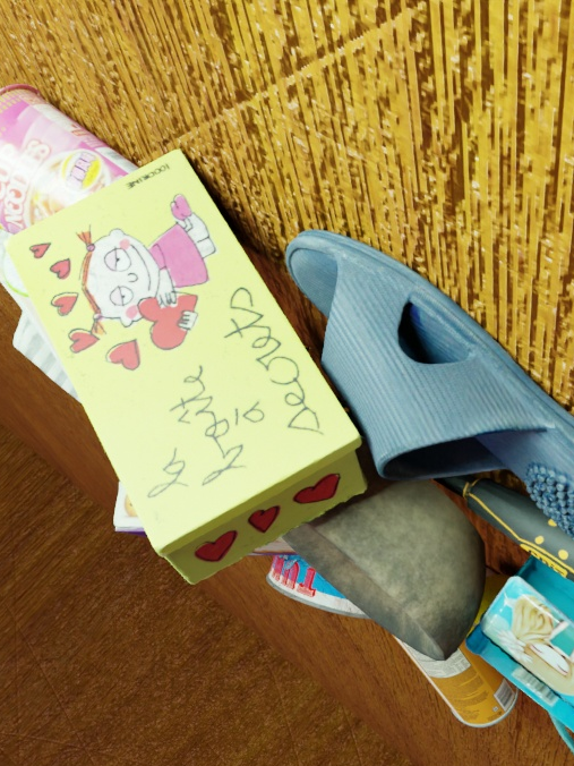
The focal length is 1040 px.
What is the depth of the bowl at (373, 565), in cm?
66.7
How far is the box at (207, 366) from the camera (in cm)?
58.7
